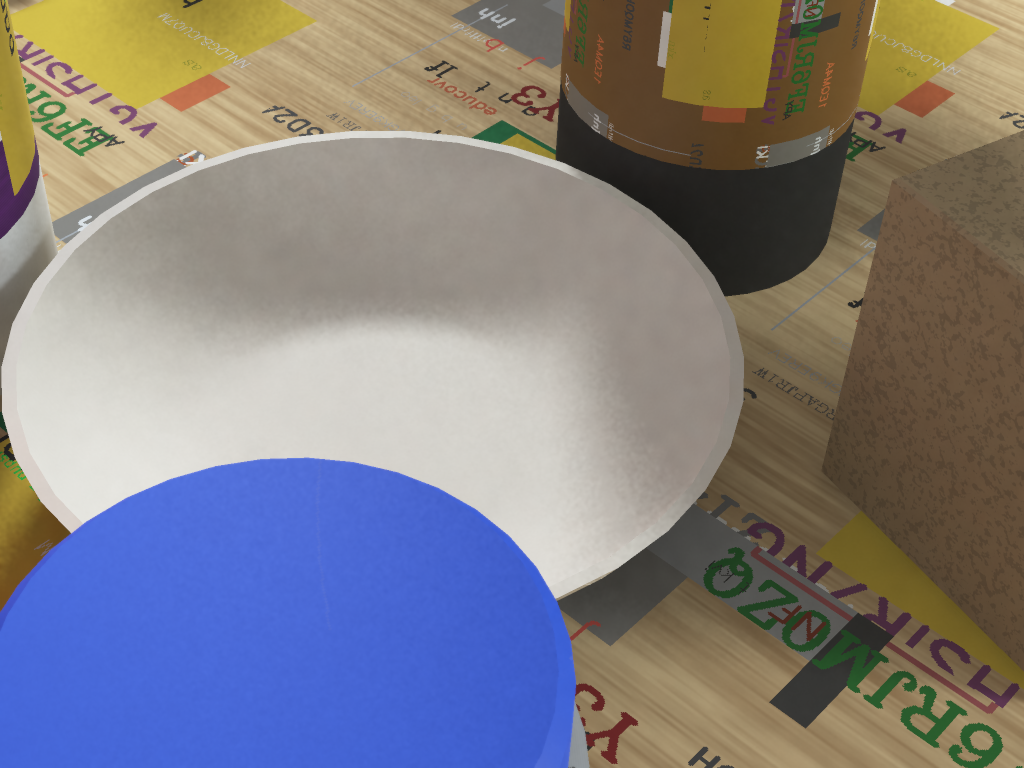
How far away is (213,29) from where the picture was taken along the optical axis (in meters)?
0.498

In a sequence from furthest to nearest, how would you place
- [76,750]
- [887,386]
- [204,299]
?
[204,299] → [887,386] → [76,750]

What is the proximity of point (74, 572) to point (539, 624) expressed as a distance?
0.173 ft

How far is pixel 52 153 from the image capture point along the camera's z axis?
1.471 ft

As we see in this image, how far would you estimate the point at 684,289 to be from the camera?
37.1 centimetres

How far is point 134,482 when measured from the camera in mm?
345

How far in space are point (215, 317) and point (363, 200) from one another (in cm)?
4.9

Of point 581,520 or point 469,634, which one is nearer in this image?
point 469,634

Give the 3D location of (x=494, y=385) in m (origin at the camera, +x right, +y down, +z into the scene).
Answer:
(-0.004, 0.000, 0.381)

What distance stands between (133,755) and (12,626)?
0.074 ft

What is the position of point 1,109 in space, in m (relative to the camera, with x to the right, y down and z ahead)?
(-0.109, -0.059, 0.345)

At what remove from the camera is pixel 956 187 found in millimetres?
310

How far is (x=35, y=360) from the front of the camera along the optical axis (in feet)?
1.134

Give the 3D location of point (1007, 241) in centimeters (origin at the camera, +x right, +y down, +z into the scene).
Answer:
(9.2, -2.6, 29.8)

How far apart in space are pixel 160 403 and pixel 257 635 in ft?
0.655

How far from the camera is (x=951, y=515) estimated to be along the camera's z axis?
0.332 m

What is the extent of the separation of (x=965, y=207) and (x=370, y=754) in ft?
0.612

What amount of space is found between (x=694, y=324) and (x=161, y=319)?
0.125 meters

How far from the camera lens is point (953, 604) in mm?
343

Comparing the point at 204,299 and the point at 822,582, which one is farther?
the point at 204,299

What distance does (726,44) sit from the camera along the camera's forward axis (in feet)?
1.188

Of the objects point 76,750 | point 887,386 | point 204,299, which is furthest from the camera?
point 204,299
